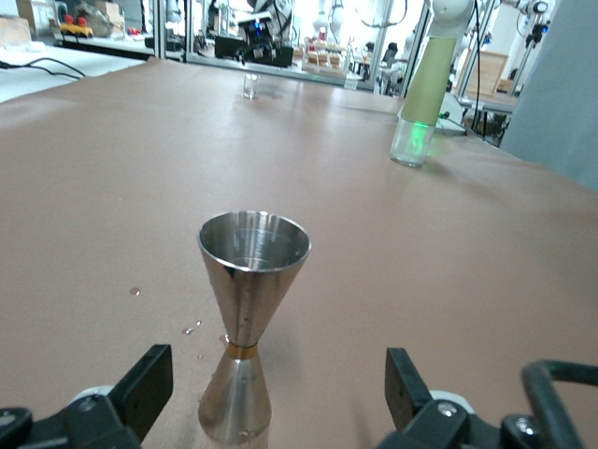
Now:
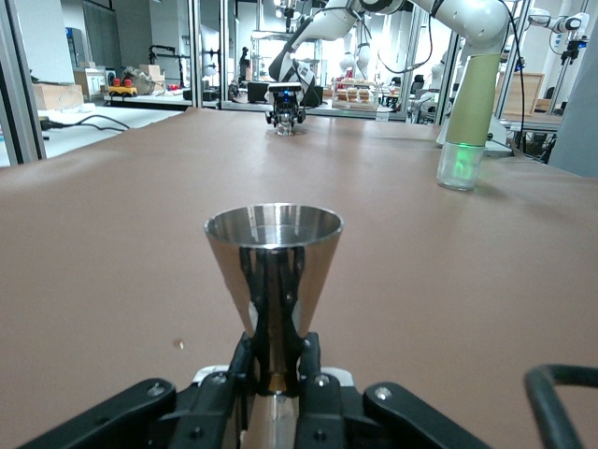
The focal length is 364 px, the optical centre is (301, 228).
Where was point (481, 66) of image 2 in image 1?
[438, 49]
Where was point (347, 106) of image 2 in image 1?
[316, 70]
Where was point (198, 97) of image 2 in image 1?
[161, 46]
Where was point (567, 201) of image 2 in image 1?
[502, 182]
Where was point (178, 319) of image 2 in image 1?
[136, 271]
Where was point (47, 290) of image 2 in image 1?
[6, 240]
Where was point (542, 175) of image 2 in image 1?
[487, 156]
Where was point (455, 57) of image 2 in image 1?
[425, 29]
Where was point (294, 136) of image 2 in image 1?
[261, 98]
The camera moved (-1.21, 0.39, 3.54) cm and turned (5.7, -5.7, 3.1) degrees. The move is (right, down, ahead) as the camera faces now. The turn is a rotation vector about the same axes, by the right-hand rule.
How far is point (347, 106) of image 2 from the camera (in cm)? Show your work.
Match in image 1: (316, 70)
Lens distortion: small
With the camera's turn undone = (316, 70) rotated by (-5.7, 5.7, -3.1) degrees = (344, 109)
Parallax in x = 344 - 347 = -3 px, too small to triangulate
Depth by eye ~ 252.4 cm
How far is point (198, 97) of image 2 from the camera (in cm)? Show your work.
Match in image 1: (161, 46)
Lens distortion: small
With the camera's turn undone = (161, 46) rotated by (-5.7, 5.7, -3.1) degrees = (198, 100)
Parallax in y = 100 - 97 = 3 px, too small to triangulate
Depth by eye ~ 168.1 cm
